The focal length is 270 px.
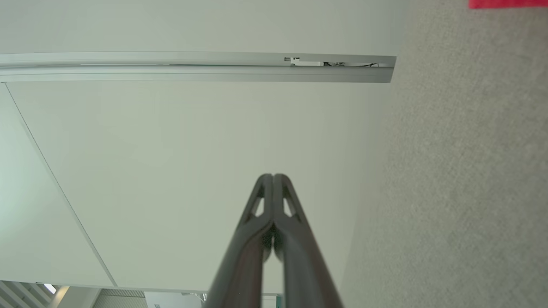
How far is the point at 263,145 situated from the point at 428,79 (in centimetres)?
56.4

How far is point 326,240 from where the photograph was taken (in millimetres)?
992

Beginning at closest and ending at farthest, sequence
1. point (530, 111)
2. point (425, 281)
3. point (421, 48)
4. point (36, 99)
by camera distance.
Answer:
point (530, 111) < point (425, 281) < point (421, 48) < point (36, 99)

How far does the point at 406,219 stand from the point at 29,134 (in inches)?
40.23

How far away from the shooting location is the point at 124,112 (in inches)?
29.28

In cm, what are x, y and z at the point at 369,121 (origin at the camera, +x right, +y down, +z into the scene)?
(25.8, -8.8, 73.1)

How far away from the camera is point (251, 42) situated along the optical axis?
0.642 meters

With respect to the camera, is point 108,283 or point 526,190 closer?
point 526,190

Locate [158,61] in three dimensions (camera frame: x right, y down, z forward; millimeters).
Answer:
(-286, -229, 674)

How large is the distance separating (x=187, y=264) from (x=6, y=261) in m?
0.855

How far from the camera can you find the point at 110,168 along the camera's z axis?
2.779 ft

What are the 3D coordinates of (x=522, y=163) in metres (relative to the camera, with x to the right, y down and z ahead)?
(0.139, 0.005, 0.144)

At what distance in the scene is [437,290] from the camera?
0.705ft

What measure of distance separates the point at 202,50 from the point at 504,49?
617mm

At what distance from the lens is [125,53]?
0.662 m

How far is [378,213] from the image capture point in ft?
1.234

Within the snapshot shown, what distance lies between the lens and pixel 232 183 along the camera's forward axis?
86.4 centimetres

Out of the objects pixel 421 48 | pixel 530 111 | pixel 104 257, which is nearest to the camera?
pixel 530 111

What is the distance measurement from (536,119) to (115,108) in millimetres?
837

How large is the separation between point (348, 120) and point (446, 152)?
53.0 cm

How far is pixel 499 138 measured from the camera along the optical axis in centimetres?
16.2

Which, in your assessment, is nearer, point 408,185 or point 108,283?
point 408,185

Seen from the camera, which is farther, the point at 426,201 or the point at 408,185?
the point at 408,185
